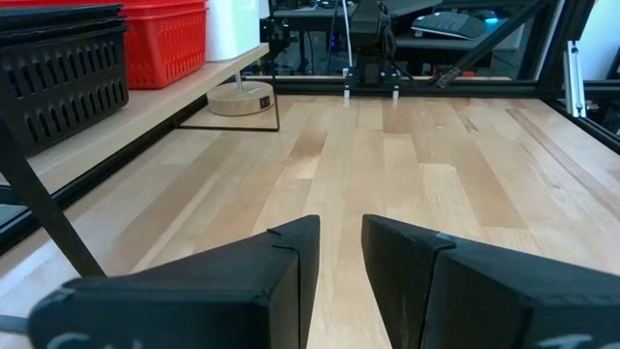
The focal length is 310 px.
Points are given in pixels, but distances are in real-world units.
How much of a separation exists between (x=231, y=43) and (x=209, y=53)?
0.099 ft

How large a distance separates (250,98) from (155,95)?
0.406 metres

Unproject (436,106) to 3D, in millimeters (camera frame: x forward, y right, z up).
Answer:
(748, 296, 170)

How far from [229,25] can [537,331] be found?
1.324 feet

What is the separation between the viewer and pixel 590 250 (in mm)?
324

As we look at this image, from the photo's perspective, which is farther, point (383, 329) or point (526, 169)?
point (526, 169)

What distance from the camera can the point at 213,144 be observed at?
580mm

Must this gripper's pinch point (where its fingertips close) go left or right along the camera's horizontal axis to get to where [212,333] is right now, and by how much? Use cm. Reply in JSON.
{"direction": "left", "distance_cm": 2.1}

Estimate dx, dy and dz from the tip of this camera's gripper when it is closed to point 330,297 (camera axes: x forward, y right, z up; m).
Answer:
(0.175, 0.006, -0.090)

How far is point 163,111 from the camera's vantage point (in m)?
0.252

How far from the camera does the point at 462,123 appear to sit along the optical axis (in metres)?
0.641

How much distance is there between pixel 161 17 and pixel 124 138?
5.14 inches

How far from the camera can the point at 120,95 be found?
0.227 meters

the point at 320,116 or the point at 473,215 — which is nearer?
the point at 473,215

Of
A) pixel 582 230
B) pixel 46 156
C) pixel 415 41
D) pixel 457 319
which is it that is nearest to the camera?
pixel 457 319

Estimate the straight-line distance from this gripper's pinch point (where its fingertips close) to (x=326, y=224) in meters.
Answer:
0.270

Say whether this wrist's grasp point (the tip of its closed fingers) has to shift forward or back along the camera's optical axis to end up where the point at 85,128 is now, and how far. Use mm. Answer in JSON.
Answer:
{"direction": "forward", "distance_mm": 98}

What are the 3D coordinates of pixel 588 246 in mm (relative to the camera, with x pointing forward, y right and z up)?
(328, 292, -73)

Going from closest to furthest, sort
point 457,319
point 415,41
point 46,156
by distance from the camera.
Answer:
point 457,319 → point 46,156 → point 415,41

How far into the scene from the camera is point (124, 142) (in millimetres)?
214

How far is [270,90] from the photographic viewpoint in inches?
28.38

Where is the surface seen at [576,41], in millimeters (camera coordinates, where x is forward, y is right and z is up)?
(636, 541, 279)

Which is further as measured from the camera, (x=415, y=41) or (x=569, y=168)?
(x=415, y=41)

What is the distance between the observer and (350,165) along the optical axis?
49.9cm

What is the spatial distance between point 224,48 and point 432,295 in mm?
391

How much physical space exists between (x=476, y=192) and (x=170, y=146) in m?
0.519

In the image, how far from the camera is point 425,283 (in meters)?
0.064
